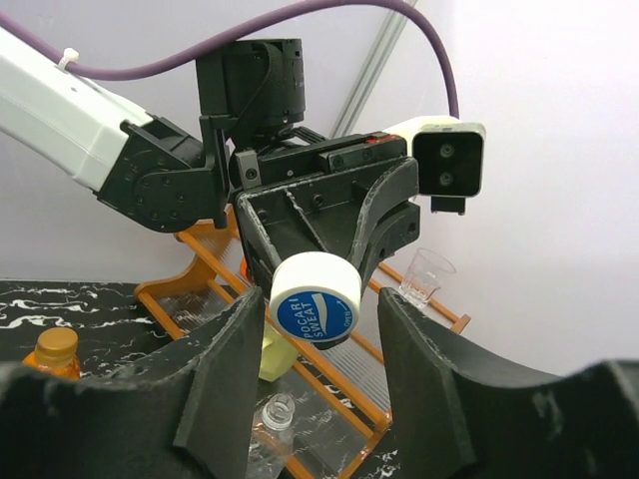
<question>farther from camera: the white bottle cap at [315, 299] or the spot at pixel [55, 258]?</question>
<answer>The spot at pixel [55, 258] is further.</answer>
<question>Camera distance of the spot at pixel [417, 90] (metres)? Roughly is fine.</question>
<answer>About 0.80 m.</answer>
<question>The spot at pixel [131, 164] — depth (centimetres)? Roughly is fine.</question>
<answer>Roughly 25 cm.</answer>
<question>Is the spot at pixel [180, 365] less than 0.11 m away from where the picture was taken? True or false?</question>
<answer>True.</answer>
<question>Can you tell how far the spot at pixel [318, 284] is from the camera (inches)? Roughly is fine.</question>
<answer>That's 5 in.</answer>
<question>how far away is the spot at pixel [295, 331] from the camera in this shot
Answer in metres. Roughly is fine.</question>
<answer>Maybe 0.13 m.</answer>
